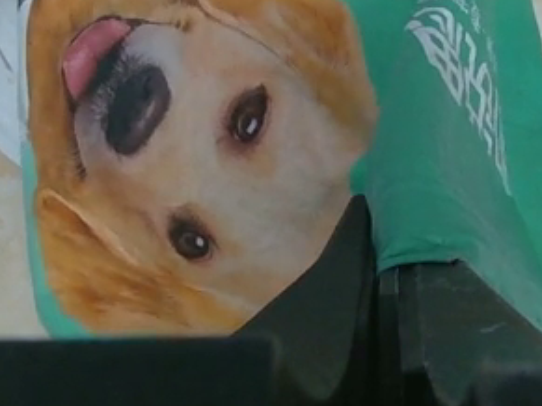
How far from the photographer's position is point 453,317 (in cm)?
8.9

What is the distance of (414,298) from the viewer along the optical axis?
0.10m

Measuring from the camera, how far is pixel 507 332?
8.4cm

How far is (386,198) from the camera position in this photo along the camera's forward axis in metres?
0.13
